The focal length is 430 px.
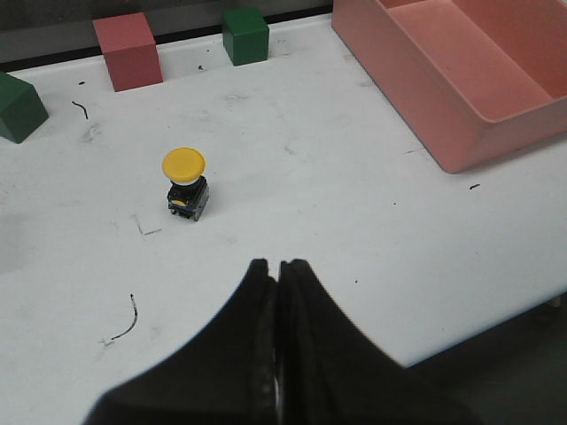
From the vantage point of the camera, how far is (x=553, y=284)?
443 mm

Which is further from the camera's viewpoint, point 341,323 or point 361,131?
point 361,131

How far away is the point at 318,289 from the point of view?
10.3 cm

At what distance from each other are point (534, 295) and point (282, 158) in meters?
0.295

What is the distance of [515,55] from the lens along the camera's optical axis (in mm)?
632

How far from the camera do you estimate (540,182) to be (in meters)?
0.514

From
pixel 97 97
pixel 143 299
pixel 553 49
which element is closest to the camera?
pixel 143 299

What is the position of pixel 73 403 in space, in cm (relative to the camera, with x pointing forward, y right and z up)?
(34.7, -16.7, -16.7)

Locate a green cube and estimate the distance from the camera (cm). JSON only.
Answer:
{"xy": [245, 34], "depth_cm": 54.3}

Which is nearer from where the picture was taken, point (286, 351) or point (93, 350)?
point (286, 351)

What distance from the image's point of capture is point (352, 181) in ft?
1.614

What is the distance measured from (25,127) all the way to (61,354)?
0.254m

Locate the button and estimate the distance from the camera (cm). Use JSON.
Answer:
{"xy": [187, 185], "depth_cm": 40.3}

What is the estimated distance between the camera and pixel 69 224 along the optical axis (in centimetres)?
43.3

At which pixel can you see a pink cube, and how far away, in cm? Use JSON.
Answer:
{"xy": [128, 50], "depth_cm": 49.3}

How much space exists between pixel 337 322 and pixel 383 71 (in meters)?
0.514

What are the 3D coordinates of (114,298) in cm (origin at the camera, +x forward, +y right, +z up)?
(39.6, -15.3, -9.6)

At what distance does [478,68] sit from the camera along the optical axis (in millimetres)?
616

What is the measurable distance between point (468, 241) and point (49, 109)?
49.4cm

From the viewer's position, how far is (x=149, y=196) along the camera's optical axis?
18.07 inches
